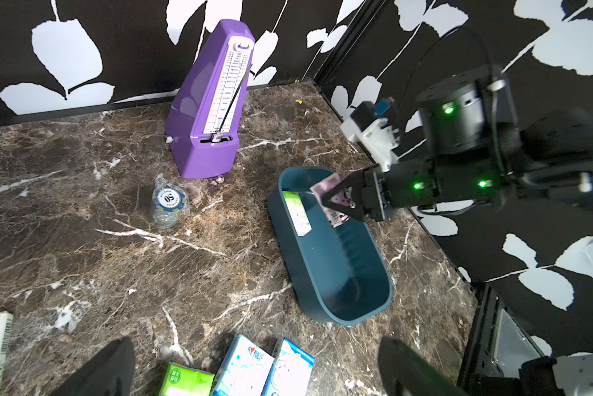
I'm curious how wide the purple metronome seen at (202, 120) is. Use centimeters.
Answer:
9.8 cm
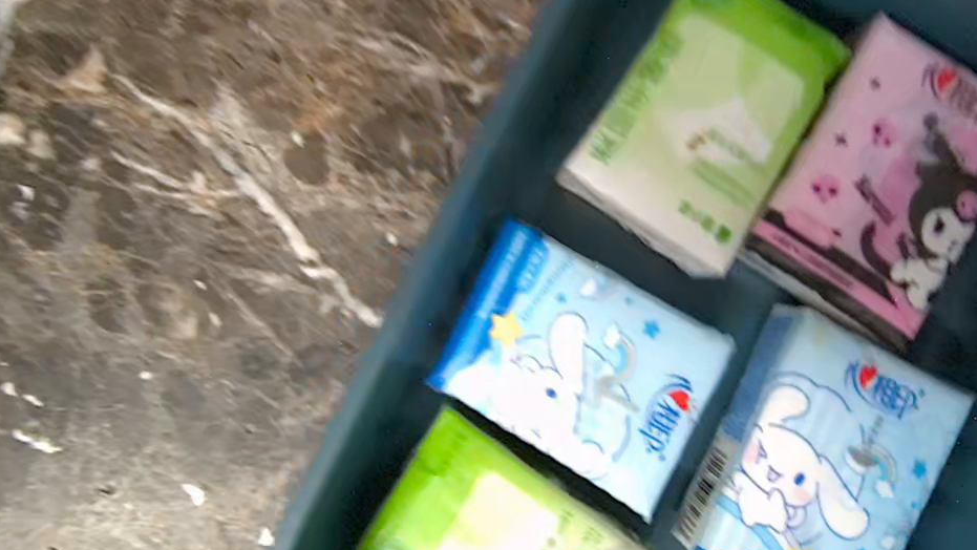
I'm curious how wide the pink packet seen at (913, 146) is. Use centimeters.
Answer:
5.0 cm
